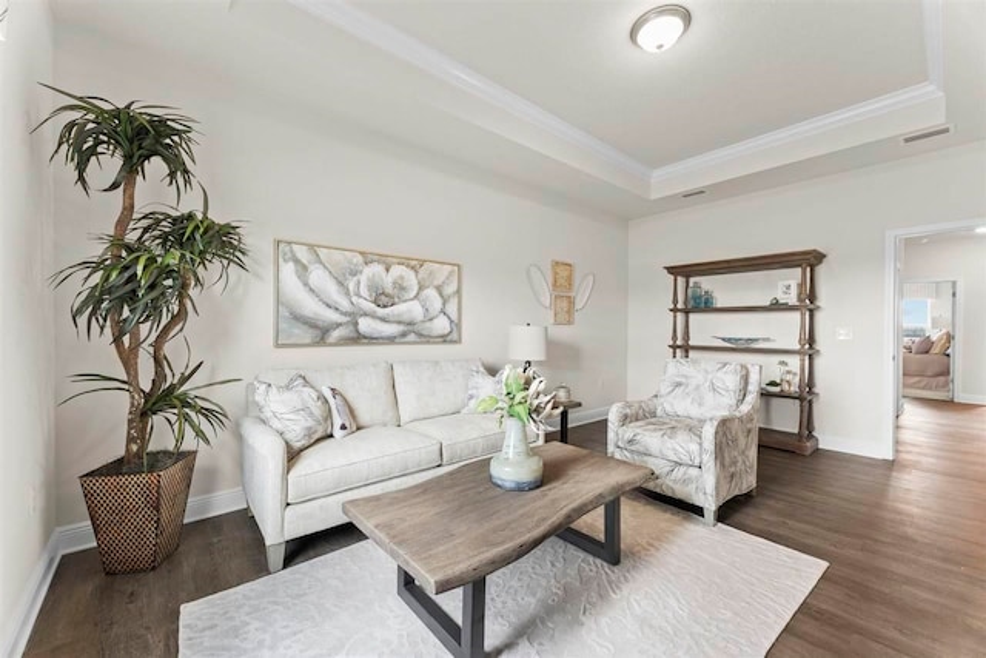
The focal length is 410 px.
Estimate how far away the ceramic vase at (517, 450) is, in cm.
186.0
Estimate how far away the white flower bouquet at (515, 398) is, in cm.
186.3
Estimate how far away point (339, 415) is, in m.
2.61
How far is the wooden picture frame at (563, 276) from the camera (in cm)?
483.4
